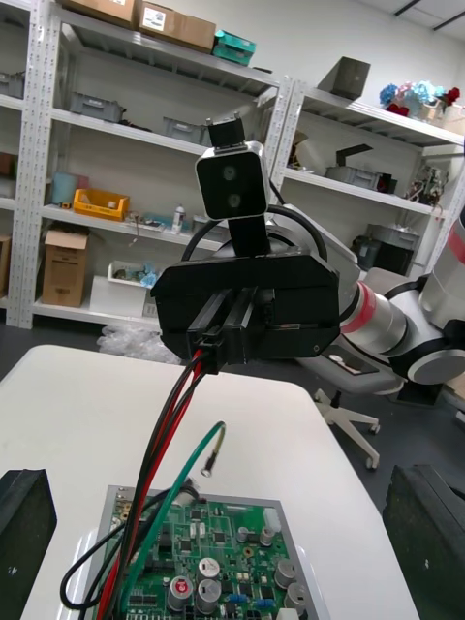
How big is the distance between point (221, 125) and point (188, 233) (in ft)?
8.428

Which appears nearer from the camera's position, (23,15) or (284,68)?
(23,15)

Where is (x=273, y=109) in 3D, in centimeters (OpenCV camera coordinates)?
(28.6, -128.4, 243.9)

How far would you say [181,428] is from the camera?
777mm

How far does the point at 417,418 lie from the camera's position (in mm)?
2845

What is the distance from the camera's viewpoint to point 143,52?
2292mm

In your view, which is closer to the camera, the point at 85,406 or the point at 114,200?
the point at 85,406

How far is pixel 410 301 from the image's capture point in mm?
450

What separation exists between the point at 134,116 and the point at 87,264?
3.596 feet

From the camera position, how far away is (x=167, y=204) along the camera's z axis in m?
2.839

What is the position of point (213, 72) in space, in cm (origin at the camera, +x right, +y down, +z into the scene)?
(-9.8, -147.9, 235.4)

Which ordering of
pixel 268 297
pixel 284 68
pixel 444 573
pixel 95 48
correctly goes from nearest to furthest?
pixel 444 573 → pixel 268 297 → pixel 95 48 → pixel 284 68

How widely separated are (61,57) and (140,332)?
5.683ft

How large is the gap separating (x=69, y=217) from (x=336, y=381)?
6.178ft

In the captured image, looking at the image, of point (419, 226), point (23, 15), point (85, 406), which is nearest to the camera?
point (85, 406)

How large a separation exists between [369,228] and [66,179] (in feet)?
7.957

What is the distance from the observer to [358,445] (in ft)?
6.939

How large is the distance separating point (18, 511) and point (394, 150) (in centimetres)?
370.8

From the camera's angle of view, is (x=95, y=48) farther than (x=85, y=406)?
Yes

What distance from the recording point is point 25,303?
2.483 metres

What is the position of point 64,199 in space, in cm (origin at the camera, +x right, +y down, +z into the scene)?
(-109.1, -72.6, 250.2)

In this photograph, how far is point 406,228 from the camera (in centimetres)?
335.7

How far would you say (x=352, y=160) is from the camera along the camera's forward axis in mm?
3154
